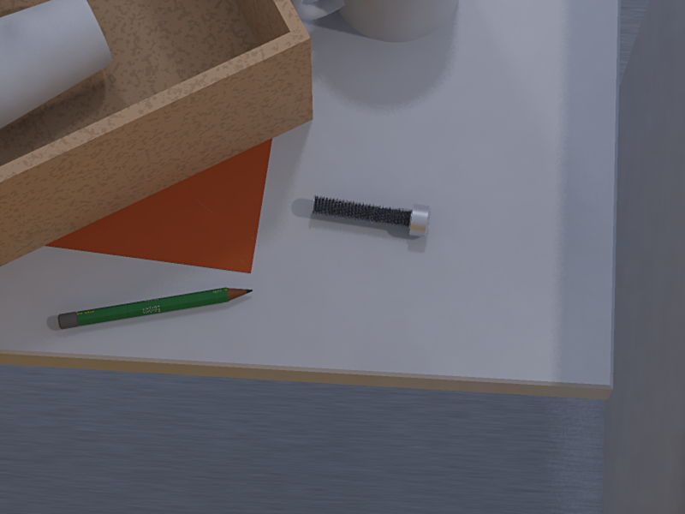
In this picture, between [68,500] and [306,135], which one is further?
[68,500]

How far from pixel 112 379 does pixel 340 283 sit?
943 millimetres

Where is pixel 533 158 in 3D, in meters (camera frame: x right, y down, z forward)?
(0.114, -0.059, 1.220)

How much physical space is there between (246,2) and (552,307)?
255 millimetres

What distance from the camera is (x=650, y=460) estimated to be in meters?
1.743

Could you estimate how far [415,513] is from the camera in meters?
2.061

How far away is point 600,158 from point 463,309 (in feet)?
0.413

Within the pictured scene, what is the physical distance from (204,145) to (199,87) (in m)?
0.081

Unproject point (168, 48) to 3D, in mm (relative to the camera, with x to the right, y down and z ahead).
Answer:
(-106, -126, 1238)

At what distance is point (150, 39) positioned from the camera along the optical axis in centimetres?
123.9

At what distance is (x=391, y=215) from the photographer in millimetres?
1194

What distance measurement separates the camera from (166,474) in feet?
6.799

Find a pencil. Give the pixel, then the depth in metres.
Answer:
[149,307], 1.182 metres

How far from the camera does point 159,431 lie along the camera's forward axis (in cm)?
208.6

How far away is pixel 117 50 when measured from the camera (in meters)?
1.237

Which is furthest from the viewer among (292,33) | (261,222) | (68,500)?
(68,500)

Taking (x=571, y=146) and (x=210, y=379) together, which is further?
(x=210, y=379)

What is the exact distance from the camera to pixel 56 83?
3.893 feet
